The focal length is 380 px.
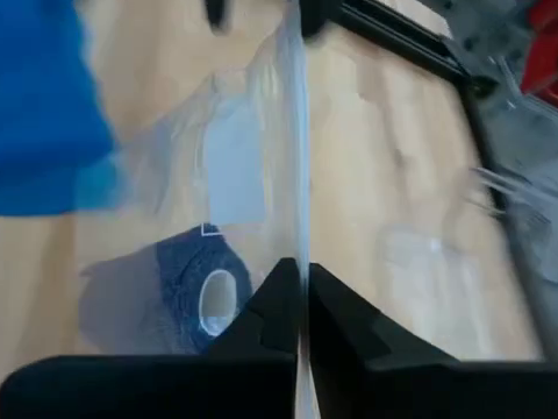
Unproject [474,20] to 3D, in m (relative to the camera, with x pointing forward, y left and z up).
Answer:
(3.192, -1.642, 1.586)

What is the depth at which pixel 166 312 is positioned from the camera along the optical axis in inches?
9.77

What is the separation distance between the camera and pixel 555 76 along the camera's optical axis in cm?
250.4

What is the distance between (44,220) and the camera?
0.770 feet

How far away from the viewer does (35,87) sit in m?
0.255

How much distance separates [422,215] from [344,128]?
135 mm

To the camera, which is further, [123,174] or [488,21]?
[488,21]

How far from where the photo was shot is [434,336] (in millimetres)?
374

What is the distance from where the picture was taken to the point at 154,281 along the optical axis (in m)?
0.256

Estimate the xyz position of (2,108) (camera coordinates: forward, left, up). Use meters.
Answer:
(0.238, 0.181, 0.066)

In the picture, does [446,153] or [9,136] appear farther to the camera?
[446,153]

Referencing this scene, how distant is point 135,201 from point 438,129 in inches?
17.42

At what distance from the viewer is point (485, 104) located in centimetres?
64.1

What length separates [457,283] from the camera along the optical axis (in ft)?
1.396

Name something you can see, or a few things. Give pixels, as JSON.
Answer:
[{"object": "bandage", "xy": [200, 292]}]

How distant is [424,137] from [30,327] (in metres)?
0.484

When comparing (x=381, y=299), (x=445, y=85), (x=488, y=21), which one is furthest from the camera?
(x=488, y=21)

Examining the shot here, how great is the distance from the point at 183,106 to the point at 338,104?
19.8 centimetres
